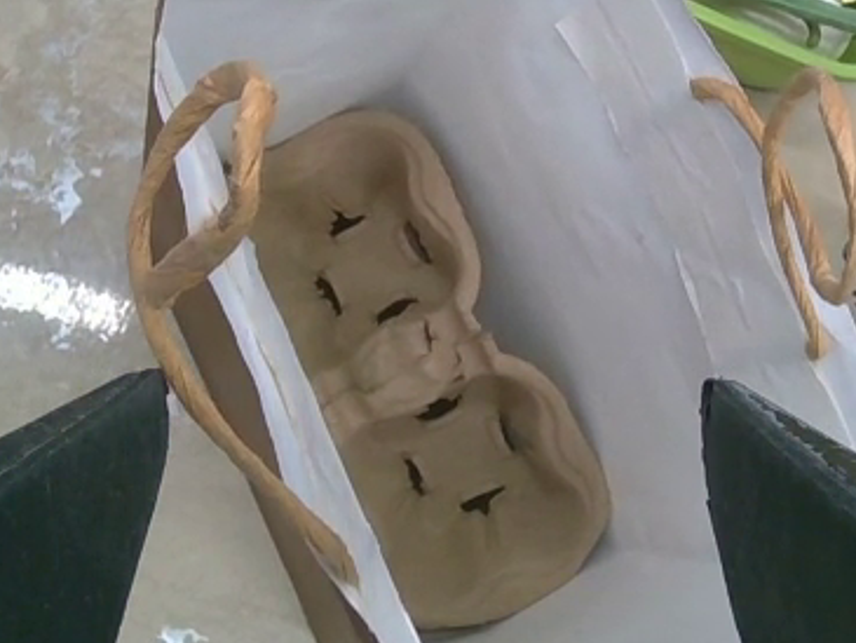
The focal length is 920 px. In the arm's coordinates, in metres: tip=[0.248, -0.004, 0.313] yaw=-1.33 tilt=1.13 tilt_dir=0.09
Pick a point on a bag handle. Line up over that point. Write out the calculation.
Bag handle: at (782, 193)
Spot straight below the gripper: (338, 426)
Gap right in the picture: about 0.091 m
Gap up in the picture: about 0.052 m
Picture right, in the arm's axes = (cos(yaw), sin(yaw)) = (cos(-1.33), sin(-1.33)) = (0.238, -0.971)
Picture up, in the arm's axes = (-sin(yaw), cos(yaw)) = (0.971, 0.238)
Move = gap right * picture right + gap up * picture up = 0.091 * (0.238, -0.971) + 0.052 * (0.971, 0.238) = (0.072, -0.076) m
Goal = tip + move = (0.248, -0.004) + (0.072, -0.076) = (0.320, -0.080) m
Length of the move = sqrt(0.072^2 + (-0.076)^2) = 0.105 m
Lined up to begin with (within 0.02 m)? 0.105 >= 0.02, so no
